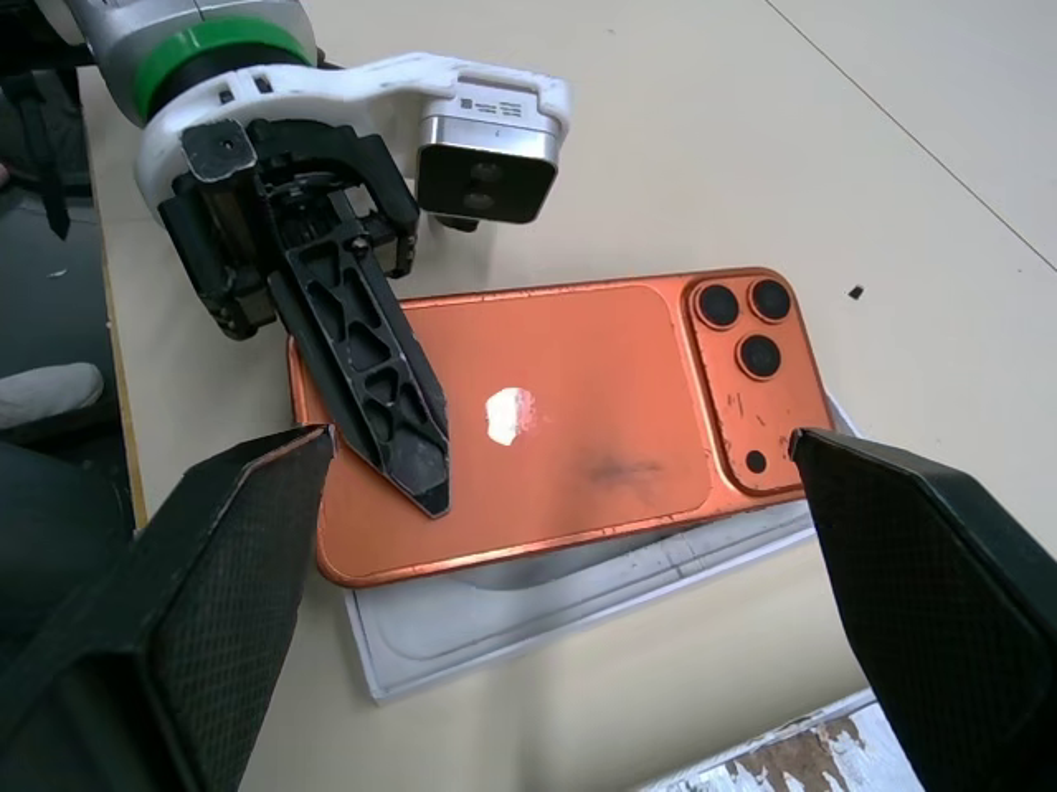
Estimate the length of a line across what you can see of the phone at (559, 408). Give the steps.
True size ≈ 7.3 cm
Opposite edges: (537, 287), (584, 541)
Size in the image = √((584 - 537)² + (541 - 287)²) = 258 px
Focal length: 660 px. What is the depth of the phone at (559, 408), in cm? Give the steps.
Depth = focal length × true size / size in the image = 660 × 7.3 / 258 = 18.7 cm
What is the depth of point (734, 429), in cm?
19.1
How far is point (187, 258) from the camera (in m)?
0.156
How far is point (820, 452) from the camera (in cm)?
9.4
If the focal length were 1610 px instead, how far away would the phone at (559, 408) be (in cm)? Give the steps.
Depth = focal length × true size / size in the image = 1610 × 7.3 / 258 = 45.6 cm
